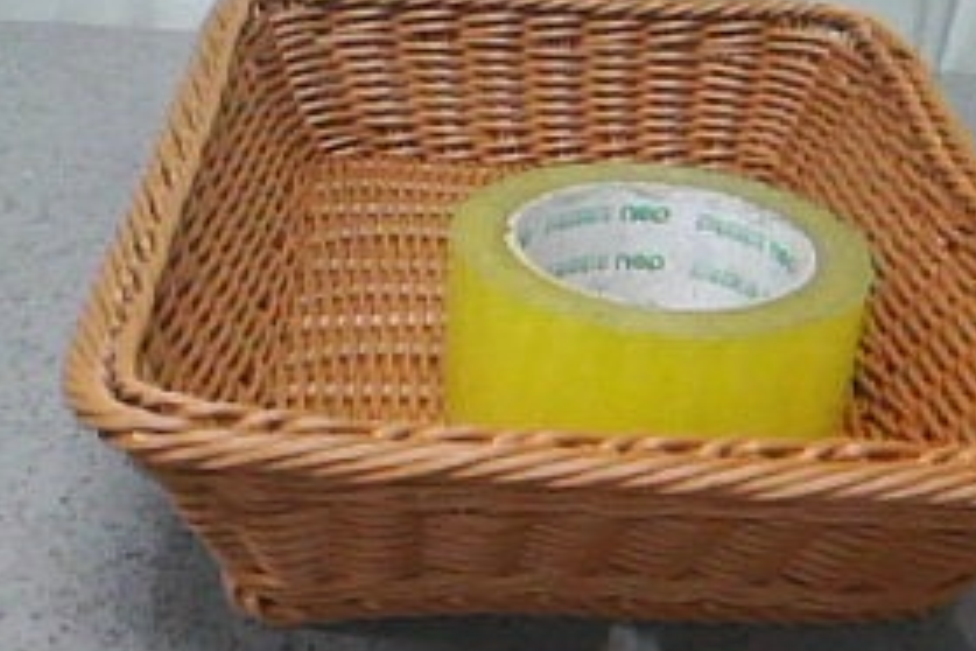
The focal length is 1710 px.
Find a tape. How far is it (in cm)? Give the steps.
Pixel: (554, 330)
Endpoints: (450, 292), (866, 307)
Size in the image = √((866 - 450)² + (307 - 292)²) = 416 px
Physical size ≈ 10.4 cm
Distance from the camera = focal length · physical size / size in the image = 1710 · 10.4 / 416 = 42.8 cm
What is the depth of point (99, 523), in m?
0.430
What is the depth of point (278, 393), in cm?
47.3
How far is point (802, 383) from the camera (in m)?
0.417
